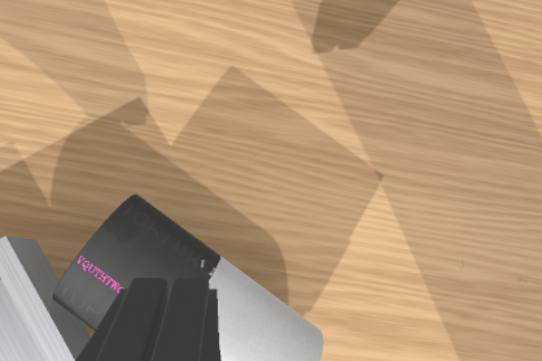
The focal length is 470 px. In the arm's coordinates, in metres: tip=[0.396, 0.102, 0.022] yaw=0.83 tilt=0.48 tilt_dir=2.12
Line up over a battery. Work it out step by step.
Battery: at (248, 314)
Where the gripper would land: (170, 297)
Error right in the image ≈ 0.018 m
Error up in the image ≈ -0.004 m
Image right, in the arm's axes = (cos(yaw), sin(yaw)) = (cos(0.83), sin(0.83)) = (0.675, 0.738)
Image up, in the arm's axes = (-sin(yaw), cos(yaw)) = (-0.738, 0.675)
Move = error right × image right + error up × image up = 0.018 × (0.675, 0.738) + (-0.004) × (-0.738, 0.675) = (0.015, 0.011) m
Goal = tip + move = (0.396, 0.102) + (0.015, 0.011) = (0.411, 0.113) m
Length of the move = √(0.015² + 0.011²) = 0.019 m
Already lined up (within 0.02 m)? 0.019 < 0.02, so yes
